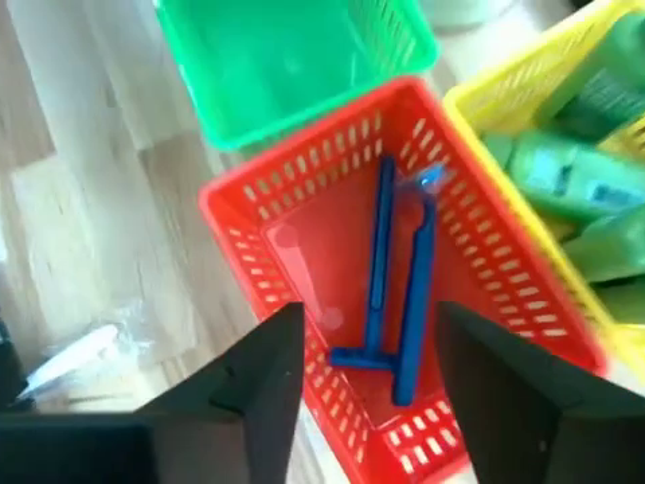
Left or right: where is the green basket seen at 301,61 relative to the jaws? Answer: left
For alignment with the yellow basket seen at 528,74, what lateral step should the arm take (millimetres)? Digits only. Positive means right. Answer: 85
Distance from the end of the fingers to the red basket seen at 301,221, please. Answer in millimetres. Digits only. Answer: 138
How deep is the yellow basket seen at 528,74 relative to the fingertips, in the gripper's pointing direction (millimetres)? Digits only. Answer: 134
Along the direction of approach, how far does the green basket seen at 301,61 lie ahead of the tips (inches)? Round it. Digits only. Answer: 7
